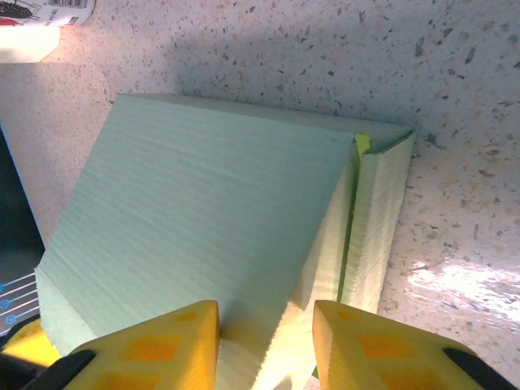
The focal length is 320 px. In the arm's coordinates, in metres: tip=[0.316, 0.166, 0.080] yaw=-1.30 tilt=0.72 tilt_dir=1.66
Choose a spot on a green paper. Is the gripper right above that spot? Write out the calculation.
Green paper: pixel (195, 203)
Spot straight below the gripper: (265, 316)
Offset right in the image ≈ -0.040 m
Offset up in the image ≈ 0.024 m
Image right, in the arm's axes = (cos(yaw), sin(yaw)) = (cos(-1.30), sin(-1.30)) = (0.267, -0.964)
Image up, in the arm's axes = (-sin(yaw), cos(yaw)) = (0.964, 0.267)
Move = offset right × image right + offset up × image up = -0.040 × (0.267, -0.964) + 0.024 × (0.964, 0.267) = (0.012, 0.045) m
Goal = tip + move = (0.316, 0.166) + (0.012, 0.045) = (0.328, 0.211) m
Distance to move = √(0.012² + 0.045²) = 0.047 m
Lined up (within 0.02 m)? 0.047 ≥ 0.02, so no
